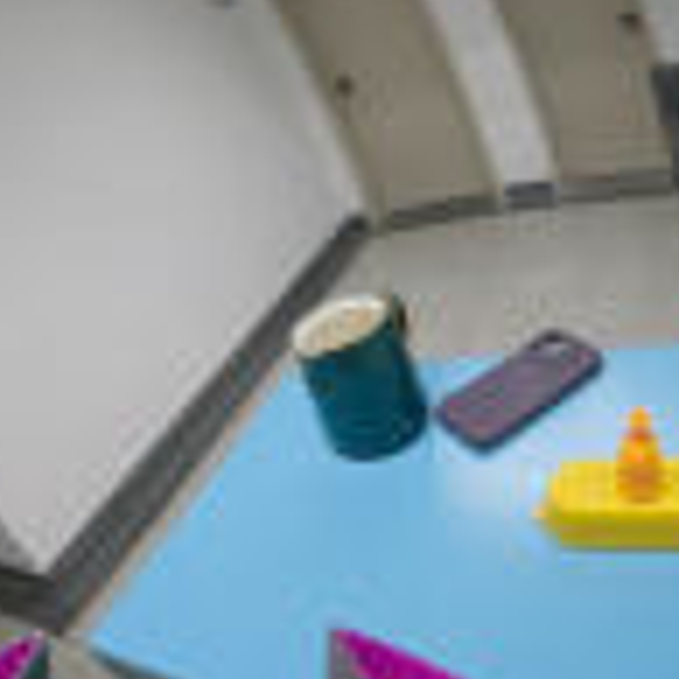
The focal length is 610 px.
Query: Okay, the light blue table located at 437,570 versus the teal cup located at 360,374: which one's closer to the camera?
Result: light blue table
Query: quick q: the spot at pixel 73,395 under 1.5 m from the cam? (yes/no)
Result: No
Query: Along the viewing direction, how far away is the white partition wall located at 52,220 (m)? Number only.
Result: 2.0
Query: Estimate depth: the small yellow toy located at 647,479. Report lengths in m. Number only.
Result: 0.4
